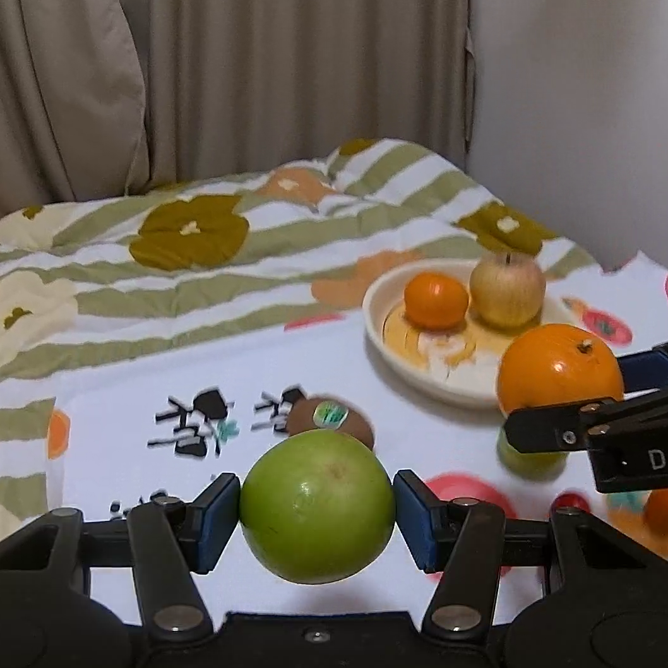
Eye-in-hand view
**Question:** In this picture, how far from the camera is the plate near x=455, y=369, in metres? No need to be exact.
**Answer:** 0.38 metres.

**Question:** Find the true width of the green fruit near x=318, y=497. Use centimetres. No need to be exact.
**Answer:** 5 centimetres.

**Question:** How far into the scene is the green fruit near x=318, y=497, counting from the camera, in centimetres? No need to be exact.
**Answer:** 13 centimetres.

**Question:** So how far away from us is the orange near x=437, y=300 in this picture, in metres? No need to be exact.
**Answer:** 0.40 metres.

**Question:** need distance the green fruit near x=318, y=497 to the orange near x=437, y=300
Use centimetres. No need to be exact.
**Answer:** 31 centimetres.

